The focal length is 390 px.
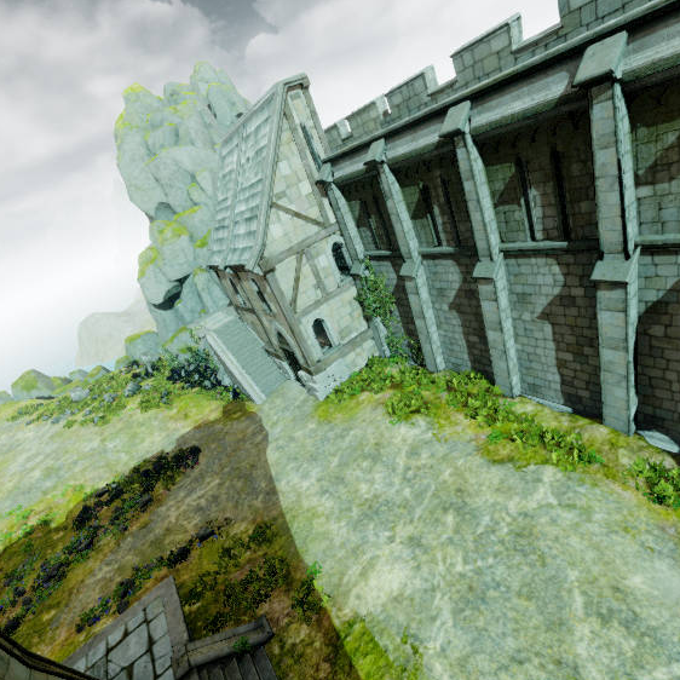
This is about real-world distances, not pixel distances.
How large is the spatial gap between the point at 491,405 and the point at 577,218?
6.77 metres

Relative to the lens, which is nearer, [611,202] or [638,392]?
[611,202]

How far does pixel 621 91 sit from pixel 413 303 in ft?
31.1

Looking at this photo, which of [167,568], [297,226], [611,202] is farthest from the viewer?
[297,226]

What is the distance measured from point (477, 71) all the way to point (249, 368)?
1786 centimetres

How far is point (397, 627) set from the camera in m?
9.00

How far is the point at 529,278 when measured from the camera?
41.0 feet

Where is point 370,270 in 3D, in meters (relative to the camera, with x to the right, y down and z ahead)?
(1.45, -3.31, 18.83)

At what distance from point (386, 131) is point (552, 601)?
14.3 metres

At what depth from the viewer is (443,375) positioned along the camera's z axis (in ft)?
54.9

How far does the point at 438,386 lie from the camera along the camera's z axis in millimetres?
16652

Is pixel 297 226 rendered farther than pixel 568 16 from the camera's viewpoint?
Yes

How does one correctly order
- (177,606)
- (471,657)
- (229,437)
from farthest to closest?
1. (229,437)
2. (177,606)
3. (471,657)

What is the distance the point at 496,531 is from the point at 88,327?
8632 cm

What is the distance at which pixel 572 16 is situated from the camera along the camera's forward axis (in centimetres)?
1148

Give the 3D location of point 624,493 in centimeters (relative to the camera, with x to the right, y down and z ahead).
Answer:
(743, 402, 1029)

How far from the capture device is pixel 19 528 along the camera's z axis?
18.5 m

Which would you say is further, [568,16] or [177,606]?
[568,16]

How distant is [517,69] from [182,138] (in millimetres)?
27368

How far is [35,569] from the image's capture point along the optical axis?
16368mm

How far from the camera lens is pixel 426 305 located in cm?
1655

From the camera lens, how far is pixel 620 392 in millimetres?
11185

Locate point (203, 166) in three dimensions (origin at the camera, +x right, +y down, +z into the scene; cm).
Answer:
(-1058, -1339, 3014)
